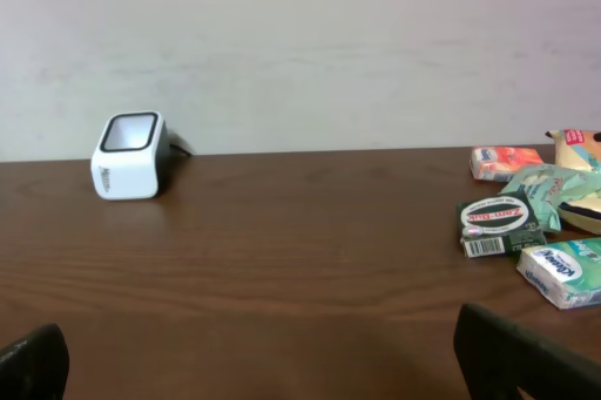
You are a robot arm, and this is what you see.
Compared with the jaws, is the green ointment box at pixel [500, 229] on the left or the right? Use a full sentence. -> To line up with the green ointment box at pixel [500, 229], the gripper must shift right.
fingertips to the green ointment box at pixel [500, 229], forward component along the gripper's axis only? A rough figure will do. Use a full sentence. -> In the pointing direction, the distance still to close between the jaws and the green ointment box at pixel [500, 229] is 24 cm.
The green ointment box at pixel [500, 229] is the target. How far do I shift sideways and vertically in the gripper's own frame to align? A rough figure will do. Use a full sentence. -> The in-plane displacement from the gripper axis to the green ointment box at pixel [500, 229] amounts to 23 cm right and 9 cm down.
